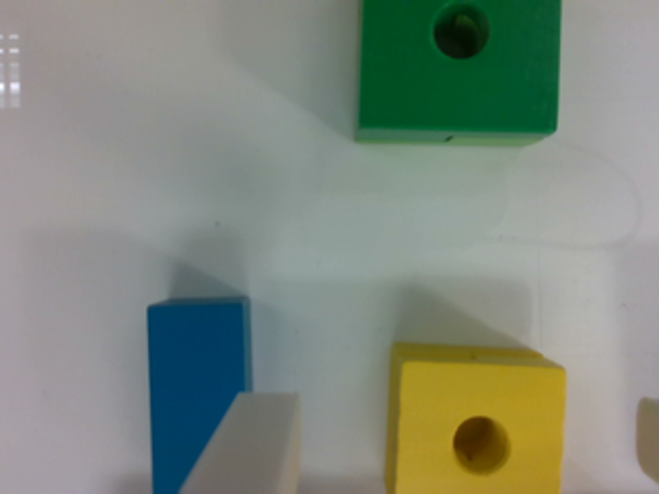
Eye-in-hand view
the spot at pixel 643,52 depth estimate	22.0 cm.
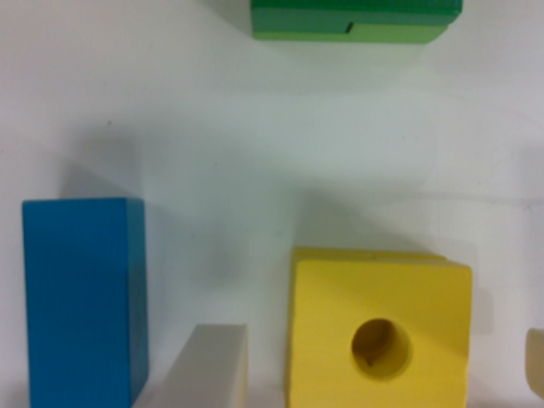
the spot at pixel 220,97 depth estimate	17.5 cm.
